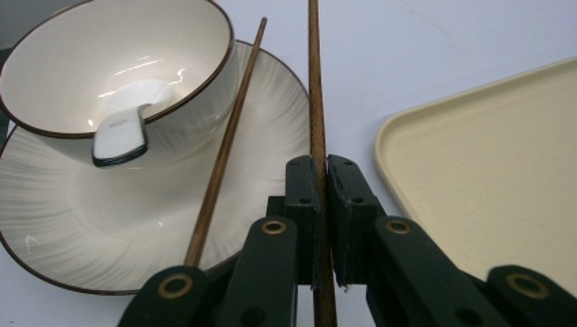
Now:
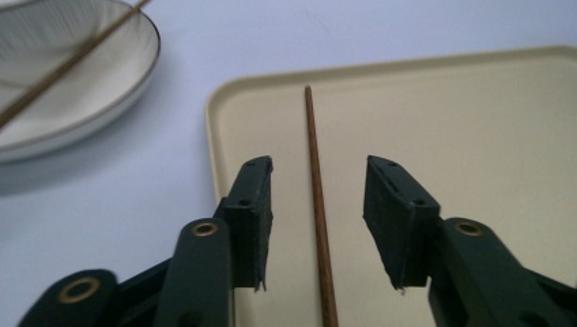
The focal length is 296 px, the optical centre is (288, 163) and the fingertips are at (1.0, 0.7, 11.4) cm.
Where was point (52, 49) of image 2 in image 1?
[215, 121]
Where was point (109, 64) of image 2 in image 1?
[251, 109]
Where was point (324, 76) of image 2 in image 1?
[466, 101]
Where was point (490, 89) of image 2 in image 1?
out of view
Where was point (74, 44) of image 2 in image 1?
[229, 108]
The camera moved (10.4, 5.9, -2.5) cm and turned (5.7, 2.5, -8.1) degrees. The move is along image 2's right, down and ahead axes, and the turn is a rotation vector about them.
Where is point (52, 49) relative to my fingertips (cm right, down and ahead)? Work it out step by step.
In image 1: (215, 121)
Lens distortion: small
With the camera's turn undone = (215, 121) rotated by (-5.7, -2.5, 8.1) degrees = (207, 140)
Disparity in x = 207 − 52 = 155 px
Pixels from centre = 207 − 288 = -81 px
Depth = (focal length × move right − pixels from centre × move ahead) ÷ disparity = (296 × 10.4 − (-81) × (-2.5)) ÷ 155 = (3078.4 − 202.5) ÷ 155 = 2875.9 ÷ 155 = 18.6 cm
Right of the camera ≈ -15.0 cm
Down from the camera ≈ -7.2 cm
From the fingertips = (right, down, depth) − fingertips = (-15.0, -7.2, 18.6) − (1.0, 0.7, 11.4) = (-16.0, -7.9, 7.2) cm
Would closing now pinch that exact spot? no
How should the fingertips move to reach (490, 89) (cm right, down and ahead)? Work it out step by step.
In image 1: out of view, so can't triangulate
Depth by eye ≈ 25.9 cm
Right of the camera ≈ 17.8 cm
Down from the camera ≈ -6.6 cm
From the fingertips = (right, down, depth) − fingertips = (17.8, -6.6, 25.9) − (1.0, 0.7, 11.4) = (16.8, -7.3, 14.5) cm
Would closing now pinch that exact spot? no
